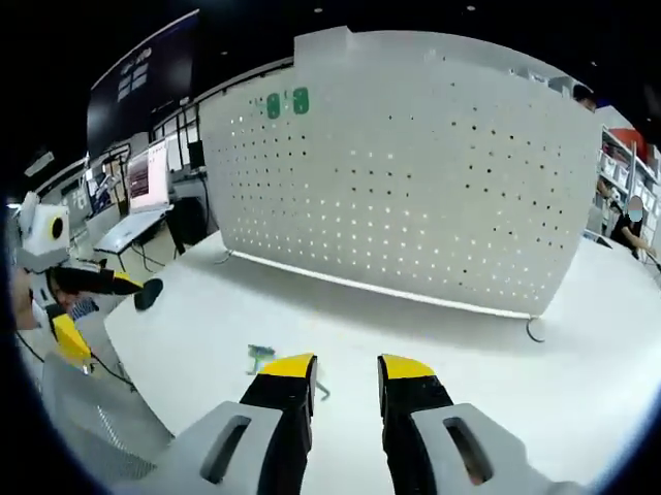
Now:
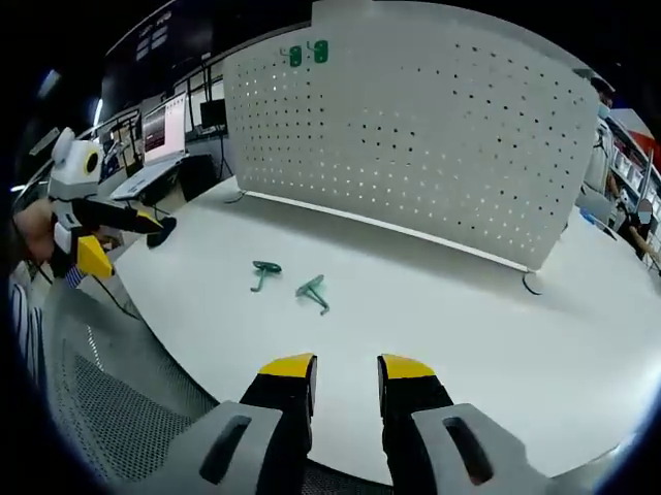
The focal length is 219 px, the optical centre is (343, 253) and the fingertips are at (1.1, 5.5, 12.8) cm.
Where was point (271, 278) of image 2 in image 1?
[265, 359]
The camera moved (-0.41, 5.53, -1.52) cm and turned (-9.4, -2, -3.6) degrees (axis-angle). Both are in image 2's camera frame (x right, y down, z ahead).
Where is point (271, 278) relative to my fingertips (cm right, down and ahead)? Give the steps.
Match in image 1: (265, 359)
Lens distortion: too large to triangulate
Depth ~ 29.9 cm
Right of the camera ~ -10.2 cm
Down from the camera ~ 3.6 cm
Offset = (right, down, depth) - fingertips = (-10.2, 3.6, 29.9) - (1.1, 5.5, 12.8) = (-11.3, -1.9, 17.1) cm
Between the fingers? no
